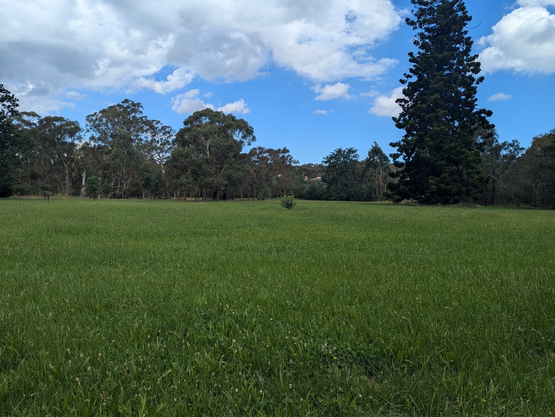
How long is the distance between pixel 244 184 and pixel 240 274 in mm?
48108

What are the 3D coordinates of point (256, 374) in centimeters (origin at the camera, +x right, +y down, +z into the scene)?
(-17, 132, 228)

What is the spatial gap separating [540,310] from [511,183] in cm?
4612

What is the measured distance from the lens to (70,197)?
1745 inches

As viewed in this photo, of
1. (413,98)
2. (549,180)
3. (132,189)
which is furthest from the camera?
(132,189)

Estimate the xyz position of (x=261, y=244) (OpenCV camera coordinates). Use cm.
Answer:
(-44, 98, 791)

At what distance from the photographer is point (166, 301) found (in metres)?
3.73

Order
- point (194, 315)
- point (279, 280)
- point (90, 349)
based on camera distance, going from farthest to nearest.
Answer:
1. point (279, 280)
2. point (194, 315)
3. point (90, 349)

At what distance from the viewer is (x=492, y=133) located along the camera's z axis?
38719mm

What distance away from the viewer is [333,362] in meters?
2.42

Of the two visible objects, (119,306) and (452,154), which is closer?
(119,306)

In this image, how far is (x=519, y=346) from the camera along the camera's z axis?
8.64ft

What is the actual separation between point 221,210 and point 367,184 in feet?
167

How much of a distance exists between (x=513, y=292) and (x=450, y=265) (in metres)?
1.63

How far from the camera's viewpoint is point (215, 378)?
7.20 ft

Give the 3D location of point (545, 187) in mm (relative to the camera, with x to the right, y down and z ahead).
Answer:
(31117, -2395, 33469)

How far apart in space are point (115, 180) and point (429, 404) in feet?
209

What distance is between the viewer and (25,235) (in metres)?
8.55

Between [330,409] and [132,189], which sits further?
[132,189]

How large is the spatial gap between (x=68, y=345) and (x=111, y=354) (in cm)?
46

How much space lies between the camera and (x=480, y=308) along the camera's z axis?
11.2 ft

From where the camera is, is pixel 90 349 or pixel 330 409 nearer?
pixel 330 409

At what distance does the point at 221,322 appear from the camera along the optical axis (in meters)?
3.10
